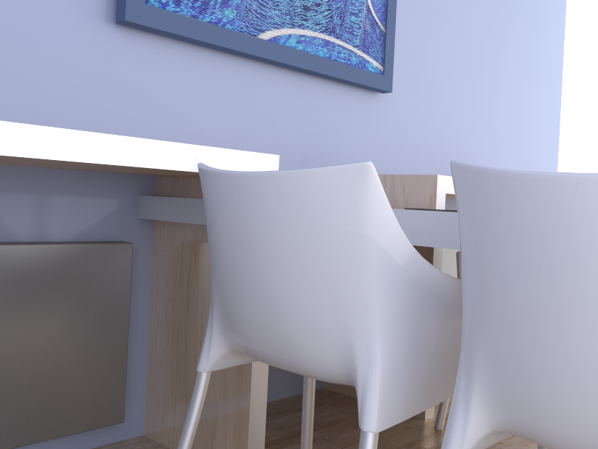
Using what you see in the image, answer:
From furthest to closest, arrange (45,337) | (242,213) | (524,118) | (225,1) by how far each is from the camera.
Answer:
(524,118)
(225,1)
(45,337)
(242,213)

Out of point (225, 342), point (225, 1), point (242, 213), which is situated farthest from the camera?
point (225, 1)

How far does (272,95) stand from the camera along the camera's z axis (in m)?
2.24

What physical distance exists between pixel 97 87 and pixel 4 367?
77cm

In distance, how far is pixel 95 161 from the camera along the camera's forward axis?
1.27 meters

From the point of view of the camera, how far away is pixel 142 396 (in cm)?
193

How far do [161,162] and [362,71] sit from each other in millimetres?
1317

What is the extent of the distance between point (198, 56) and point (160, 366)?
955 millimetres

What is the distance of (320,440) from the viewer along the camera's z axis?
1.98 meters

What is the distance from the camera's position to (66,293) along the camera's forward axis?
1.65 meters

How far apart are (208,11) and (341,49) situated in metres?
0.63

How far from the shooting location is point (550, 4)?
389 centimetres

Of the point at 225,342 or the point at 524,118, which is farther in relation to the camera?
the point at 524,118

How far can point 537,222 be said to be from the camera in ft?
2.53

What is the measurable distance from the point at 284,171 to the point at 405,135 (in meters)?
1.89

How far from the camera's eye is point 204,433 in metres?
1.74

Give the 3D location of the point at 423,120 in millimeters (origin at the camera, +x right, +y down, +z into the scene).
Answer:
(574, -478, 2950)

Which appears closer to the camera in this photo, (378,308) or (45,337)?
(378,308)

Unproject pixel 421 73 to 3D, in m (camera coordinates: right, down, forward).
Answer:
(0.56, -0.69, 2.92)

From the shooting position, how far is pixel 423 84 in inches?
115

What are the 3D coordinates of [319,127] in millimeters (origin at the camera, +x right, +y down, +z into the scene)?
(78, -371, 2434)

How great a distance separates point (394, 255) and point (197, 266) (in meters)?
0.85

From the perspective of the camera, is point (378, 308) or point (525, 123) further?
point (525, 123)
